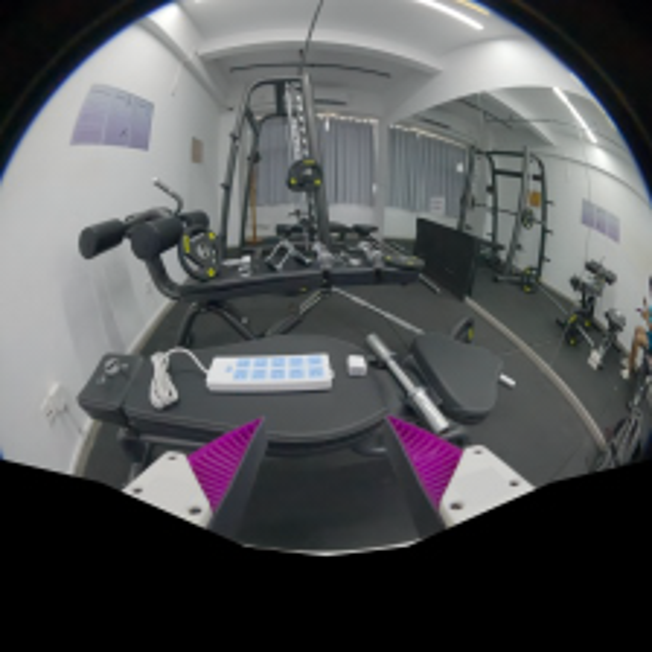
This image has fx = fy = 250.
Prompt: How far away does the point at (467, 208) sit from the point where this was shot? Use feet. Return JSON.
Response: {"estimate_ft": 12.3}

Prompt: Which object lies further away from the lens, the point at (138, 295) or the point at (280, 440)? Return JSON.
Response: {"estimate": "point at (138, 295)"}

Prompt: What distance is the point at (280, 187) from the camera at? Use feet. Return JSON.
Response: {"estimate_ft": 12.9}

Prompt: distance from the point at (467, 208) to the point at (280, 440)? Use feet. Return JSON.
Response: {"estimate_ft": 15.9}

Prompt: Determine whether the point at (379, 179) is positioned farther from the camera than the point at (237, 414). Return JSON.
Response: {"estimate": true}

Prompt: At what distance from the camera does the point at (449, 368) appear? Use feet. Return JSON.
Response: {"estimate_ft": 2.1}

